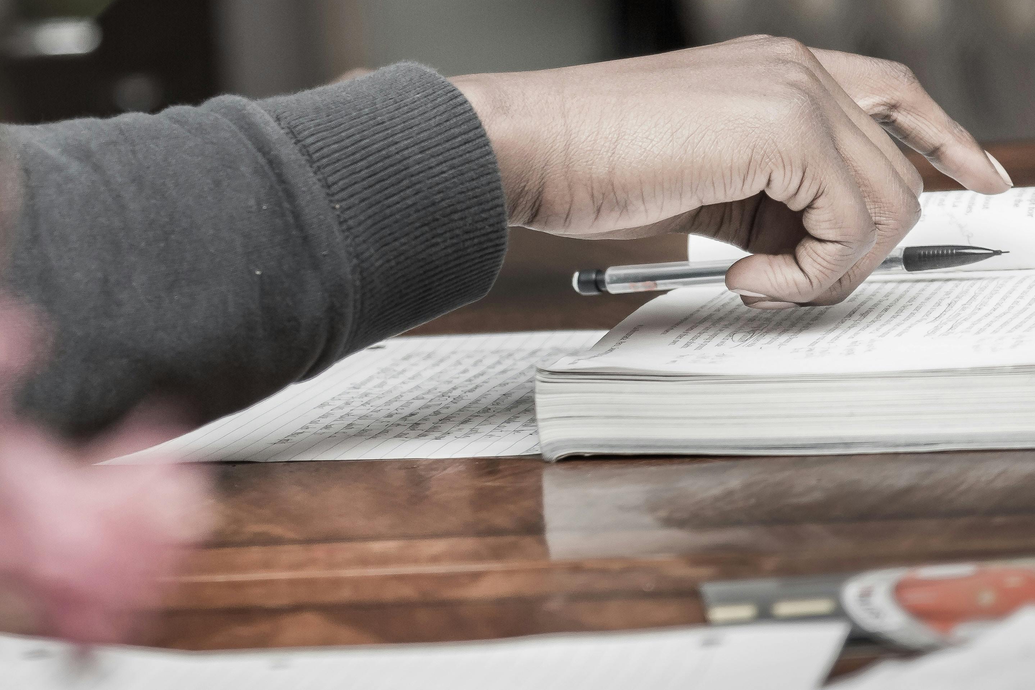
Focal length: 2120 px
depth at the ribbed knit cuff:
64.4 cm.
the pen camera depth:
70.3 cm.
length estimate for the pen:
14.6 cm.
